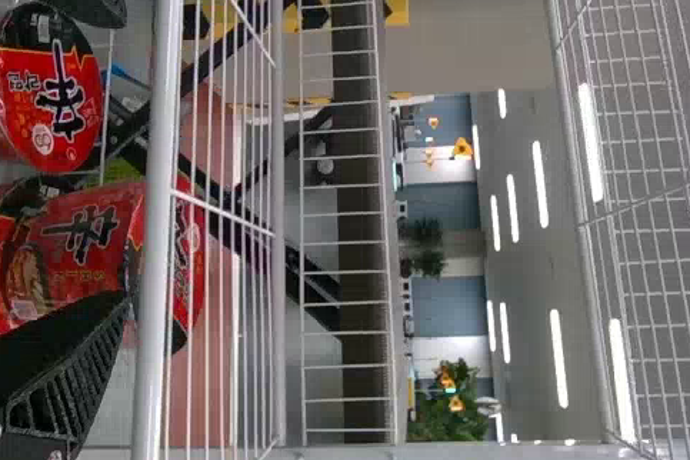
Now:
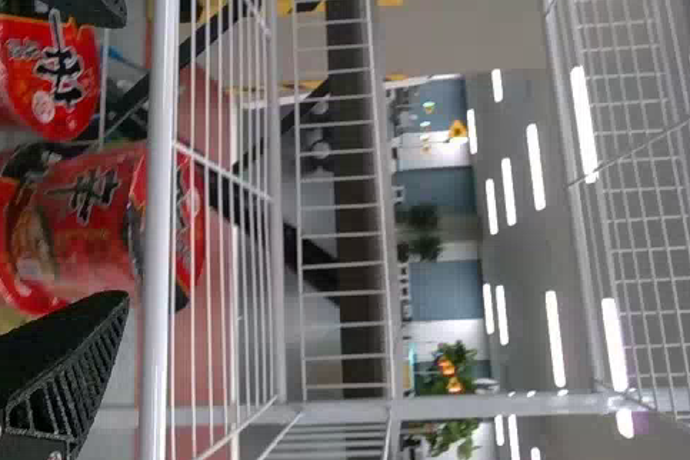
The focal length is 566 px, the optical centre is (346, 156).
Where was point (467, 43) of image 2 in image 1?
[473, 63]
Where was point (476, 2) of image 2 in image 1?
[483, 22]
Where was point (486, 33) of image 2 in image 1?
[492, 53]
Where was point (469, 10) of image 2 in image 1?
[475, 30]
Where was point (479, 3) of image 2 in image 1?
[485, 24]
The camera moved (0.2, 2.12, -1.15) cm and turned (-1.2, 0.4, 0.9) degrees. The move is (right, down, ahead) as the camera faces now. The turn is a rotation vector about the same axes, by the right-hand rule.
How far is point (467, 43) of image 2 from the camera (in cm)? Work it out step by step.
Match in image 1: (473, 63)
Lens distortion: small
With the camera's turn undone = (473, 63) rotated by (1.2, -0.4, -0.9) degrees = (468, 49)
Disparity in y = 49 − 43 = 6 px, too small to triangulate
Depth by eye ≈ 204.8 cm
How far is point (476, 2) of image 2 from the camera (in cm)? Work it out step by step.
Match in image 1: (483, 22)
Lens distortion: small
With the camera's turn undone = (483, 22) rotated by (1.2, -0.4, -0.9) degrees = (477, 8)
Disparity in y = 8 − 2 = 6 px, too small to triangulate
Depth by eye ≈ 174.5 cm
